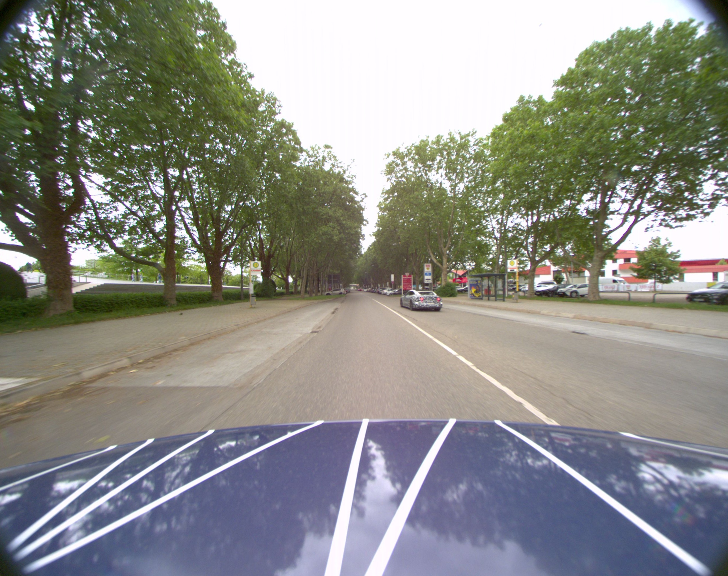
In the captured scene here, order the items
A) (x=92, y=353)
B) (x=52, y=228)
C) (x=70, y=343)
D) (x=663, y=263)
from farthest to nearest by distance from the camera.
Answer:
(x=663, y=263)
(x=52, y=228)
(x=70, y=343)
(x=92, y=353)

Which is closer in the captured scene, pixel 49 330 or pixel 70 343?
pixel 70 343

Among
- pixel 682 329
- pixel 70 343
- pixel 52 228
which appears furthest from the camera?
pixel 52 228

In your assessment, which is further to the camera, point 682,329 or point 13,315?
point 13,315

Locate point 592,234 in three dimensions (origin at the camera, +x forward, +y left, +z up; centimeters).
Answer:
(2250, -2012, 465)

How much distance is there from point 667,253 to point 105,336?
55.7 metres

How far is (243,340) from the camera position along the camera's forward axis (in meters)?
8.66

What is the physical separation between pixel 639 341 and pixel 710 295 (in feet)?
50.5

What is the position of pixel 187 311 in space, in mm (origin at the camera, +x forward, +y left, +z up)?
(17678, 12082, -1625)

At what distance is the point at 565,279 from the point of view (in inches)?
2240

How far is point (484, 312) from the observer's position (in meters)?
15.7

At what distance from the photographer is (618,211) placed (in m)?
23.3

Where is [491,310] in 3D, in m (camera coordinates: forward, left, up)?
(16.59, -8.23, -1.44)

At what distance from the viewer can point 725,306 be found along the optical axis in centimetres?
1336

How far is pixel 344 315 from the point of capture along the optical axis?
16129 millimetres

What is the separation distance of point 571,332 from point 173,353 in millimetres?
12689

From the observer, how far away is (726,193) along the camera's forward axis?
18.0 m

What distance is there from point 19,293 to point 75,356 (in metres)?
9.83

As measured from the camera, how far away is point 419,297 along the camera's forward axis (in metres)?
15.6

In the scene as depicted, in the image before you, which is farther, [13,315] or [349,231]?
[349,231]

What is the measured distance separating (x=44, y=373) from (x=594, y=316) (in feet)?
56.7

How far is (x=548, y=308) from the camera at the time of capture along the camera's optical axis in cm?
1486

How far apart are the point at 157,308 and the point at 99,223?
652 centimetres
